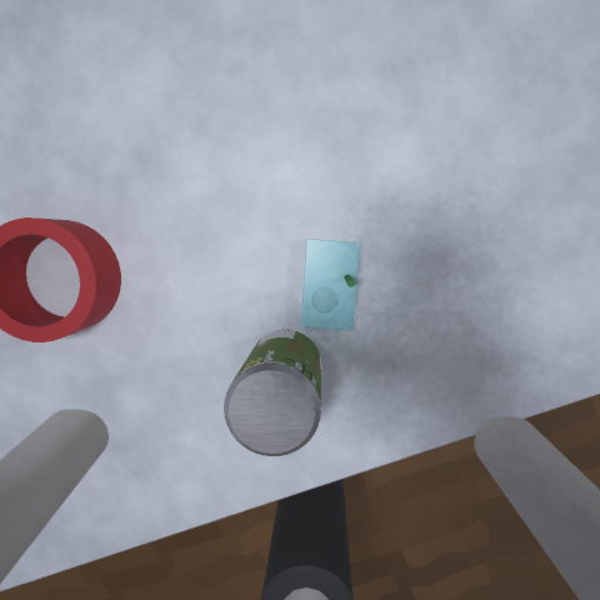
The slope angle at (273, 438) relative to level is 0°.
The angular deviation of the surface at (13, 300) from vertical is 0°.
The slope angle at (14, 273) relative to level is 90°.
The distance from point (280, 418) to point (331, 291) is 14 cm.
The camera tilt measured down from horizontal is 82°.
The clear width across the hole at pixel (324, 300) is 2 cm.
